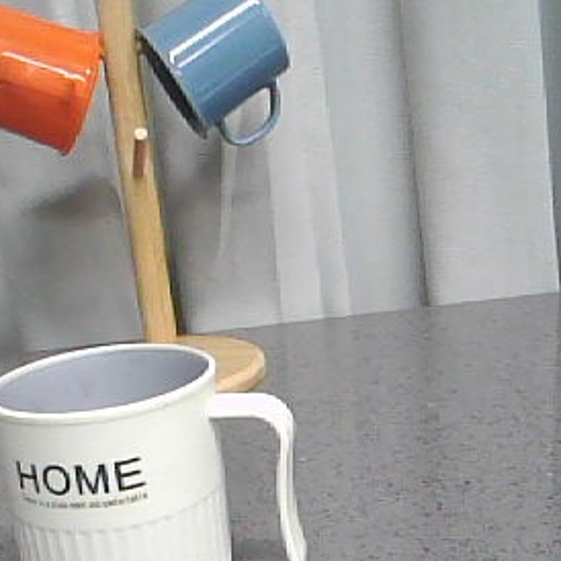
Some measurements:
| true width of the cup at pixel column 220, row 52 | 7.3 centimetres |
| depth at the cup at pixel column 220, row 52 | 59.5 centimetres |
